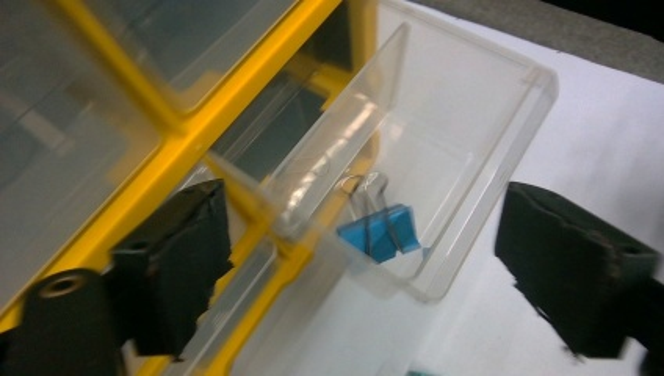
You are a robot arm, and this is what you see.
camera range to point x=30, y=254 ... 0.105 m
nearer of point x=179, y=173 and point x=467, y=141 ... point x=179, y=173
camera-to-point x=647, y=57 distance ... 1.074 m
